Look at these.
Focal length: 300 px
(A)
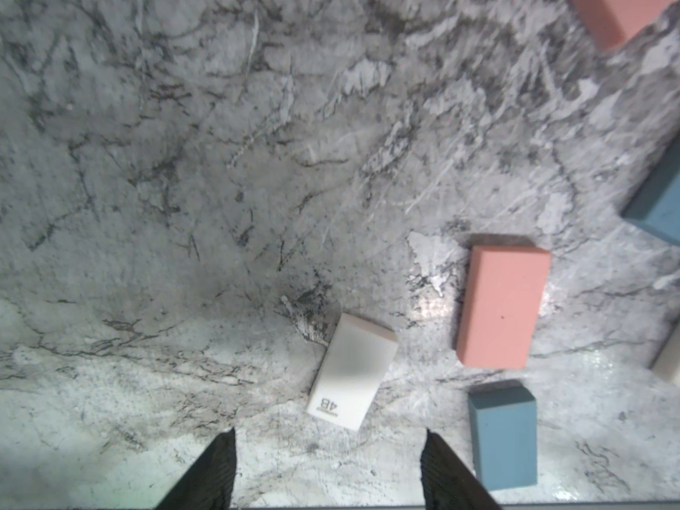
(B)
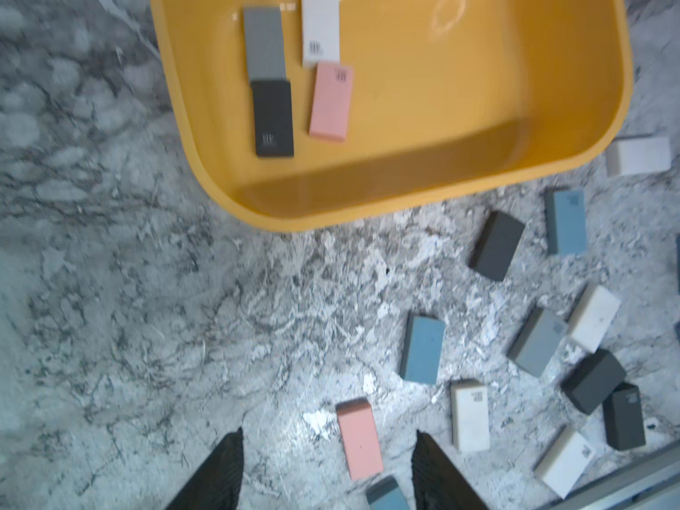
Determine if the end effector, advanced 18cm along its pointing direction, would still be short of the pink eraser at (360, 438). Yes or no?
No
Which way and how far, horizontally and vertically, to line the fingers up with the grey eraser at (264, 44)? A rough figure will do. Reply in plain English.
To face the grey eraser at (264, 44) head-on, the hand should translate 4cm left and 12cm up.
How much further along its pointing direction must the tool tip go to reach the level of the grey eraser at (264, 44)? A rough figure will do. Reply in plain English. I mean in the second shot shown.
The forward offset of the grey eraser at (264, 44) from the gripper's fingertips along the tool axis is 17cm.
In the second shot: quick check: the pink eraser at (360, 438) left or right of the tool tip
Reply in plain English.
Relative to my fingers, the pink eraser at (360, 438) is on my right.
